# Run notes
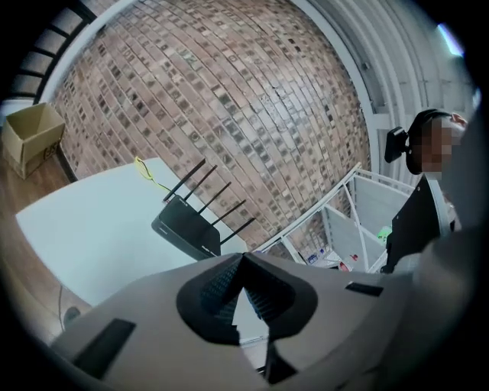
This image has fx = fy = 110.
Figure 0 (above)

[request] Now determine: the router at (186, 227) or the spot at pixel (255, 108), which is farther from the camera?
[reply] The spot at pixel (255, 108)
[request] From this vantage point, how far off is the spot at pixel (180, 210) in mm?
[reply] About 367 mm
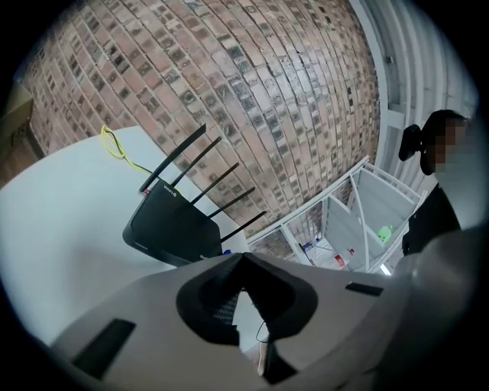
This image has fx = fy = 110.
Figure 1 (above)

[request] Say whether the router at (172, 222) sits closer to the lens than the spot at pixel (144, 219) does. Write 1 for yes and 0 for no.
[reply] 0
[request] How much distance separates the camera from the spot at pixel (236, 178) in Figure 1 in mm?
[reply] About 585 mm
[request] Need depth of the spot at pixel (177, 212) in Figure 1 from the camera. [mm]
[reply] About 260 mm
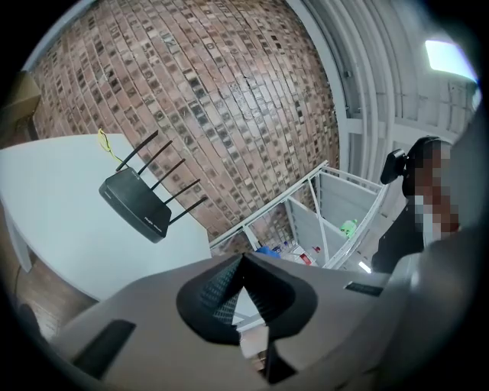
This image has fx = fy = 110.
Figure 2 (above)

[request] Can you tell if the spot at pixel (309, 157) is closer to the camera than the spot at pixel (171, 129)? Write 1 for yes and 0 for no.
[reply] 0
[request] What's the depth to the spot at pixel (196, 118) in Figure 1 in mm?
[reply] About 387 mm
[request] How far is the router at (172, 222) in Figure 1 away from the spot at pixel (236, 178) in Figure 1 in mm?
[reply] About 405 mm
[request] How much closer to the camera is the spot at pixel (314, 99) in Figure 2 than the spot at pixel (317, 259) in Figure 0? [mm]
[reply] 166 mm
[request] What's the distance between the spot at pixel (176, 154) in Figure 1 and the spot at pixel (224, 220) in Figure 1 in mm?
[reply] About 474 mm
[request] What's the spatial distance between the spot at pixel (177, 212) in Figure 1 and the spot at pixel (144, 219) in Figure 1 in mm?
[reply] About 97 mm
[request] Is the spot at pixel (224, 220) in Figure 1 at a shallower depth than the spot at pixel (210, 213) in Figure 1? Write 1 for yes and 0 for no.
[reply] 0
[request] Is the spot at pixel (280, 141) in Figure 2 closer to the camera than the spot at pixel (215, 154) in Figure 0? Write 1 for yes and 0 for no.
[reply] 0
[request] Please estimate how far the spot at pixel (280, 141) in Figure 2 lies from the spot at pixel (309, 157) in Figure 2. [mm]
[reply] About 388 mm
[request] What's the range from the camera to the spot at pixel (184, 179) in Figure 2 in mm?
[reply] About 649 mm
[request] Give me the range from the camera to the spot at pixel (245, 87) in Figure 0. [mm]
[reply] About 501 mm
